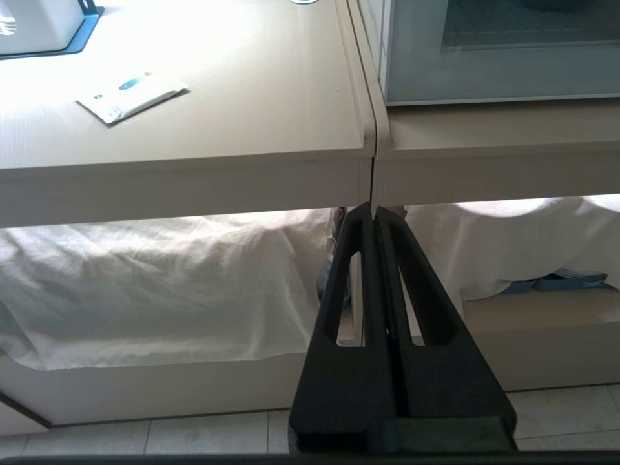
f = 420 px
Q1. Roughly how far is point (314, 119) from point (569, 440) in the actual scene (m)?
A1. 1.099 m

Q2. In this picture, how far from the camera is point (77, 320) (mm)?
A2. 889 mm

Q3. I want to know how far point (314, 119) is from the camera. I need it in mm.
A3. 537 mm

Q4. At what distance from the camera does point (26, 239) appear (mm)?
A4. 850 mm

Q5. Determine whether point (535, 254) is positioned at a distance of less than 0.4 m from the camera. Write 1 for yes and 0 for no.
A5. 0

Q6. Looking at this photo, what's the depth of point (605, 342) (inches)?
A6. 36.5 in

